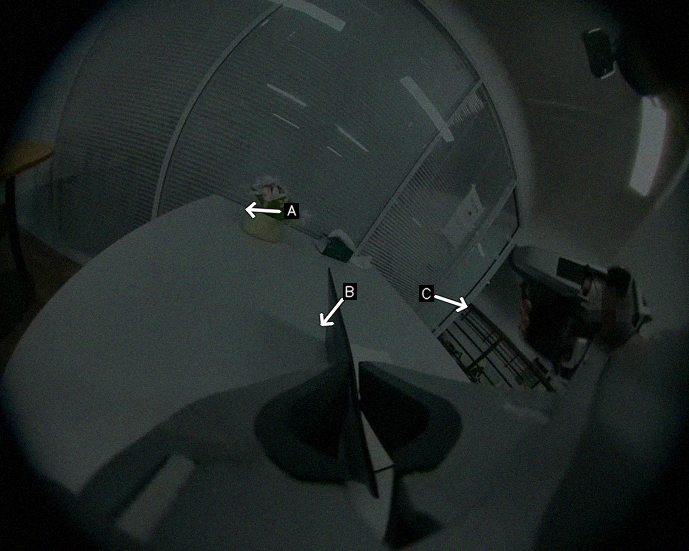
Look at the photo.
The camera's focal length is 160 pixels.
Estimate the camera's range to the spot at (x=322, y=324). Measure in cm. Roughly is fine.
About 31 cm.
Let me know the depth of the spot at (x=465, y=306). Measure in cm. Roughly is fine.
About 197 cm.
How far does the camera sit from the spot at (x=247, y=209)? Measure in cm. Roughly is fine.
About 61 cm.
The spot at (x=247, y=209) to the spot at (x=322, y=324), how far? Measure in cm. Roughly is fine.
About 63 cm.
